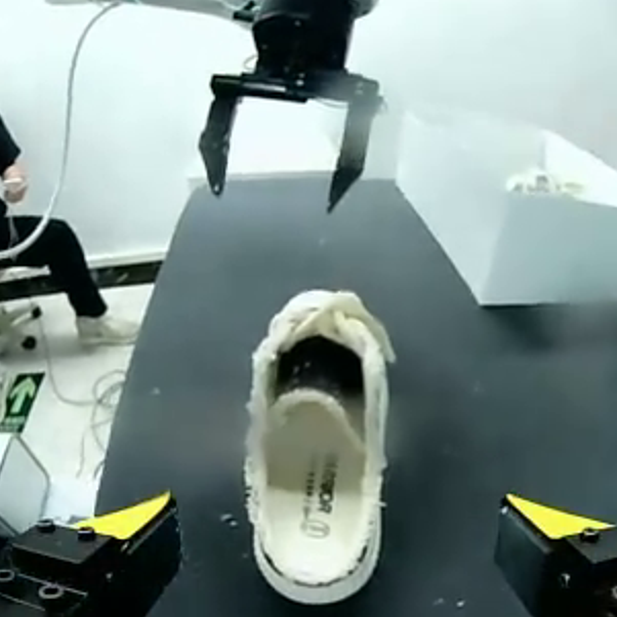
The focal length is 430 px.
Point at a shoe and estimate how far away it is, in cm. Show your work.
Location: (316, 443)
Endpoints: (244, 442), (383, 452)
Size in the image = sqrt((383 - 244)^2 + (452 - 442)^2) = 139 px
Real size ≈ 8.1 cm
Distance = focal length * real size / size in the image = 430 * 8.1 / 139 = 25.1 cm
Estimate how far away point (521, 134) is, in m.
0.68
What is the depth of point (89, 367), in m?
1.40
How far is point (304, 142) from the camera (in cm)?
144.3
